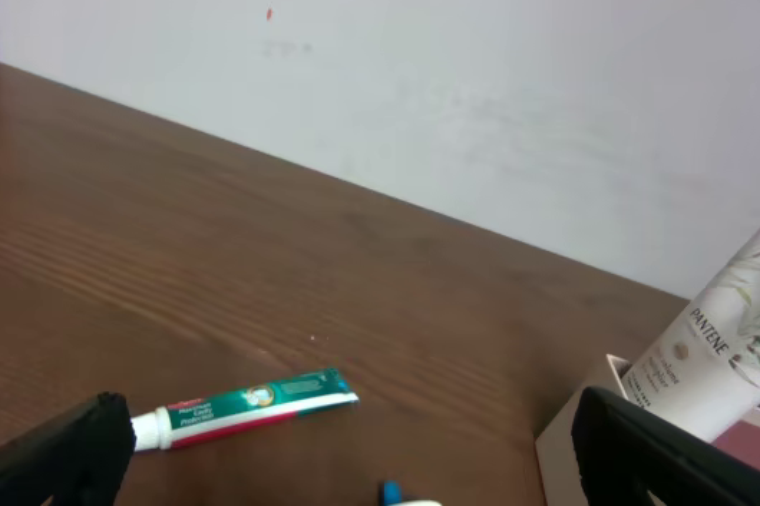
Left/right offset of the toothpaste tube near 245,407 with respect to the end effector?
[A] 5cm right
[B] 5cm left
=> [B] 5cm left
How far is the toothpaste tube near 245,407 from where the picture was taken?
[A] 64cm
[B] 27cm
[C] 17cm
[D] 41cm
=> [B] 27cm
how far is the Pantene tube near 726,350 in front of gripper along the direction its pointing
[A] 38cm
[B] 5cm
[C] 20cm
[D] 10cm
=> [D] 10cm
Is the Pantene tube near 726,350 left or right of the gripper, and by how much?
[A] 18cm left
[B] 18cm right
=> [B] 18cm right
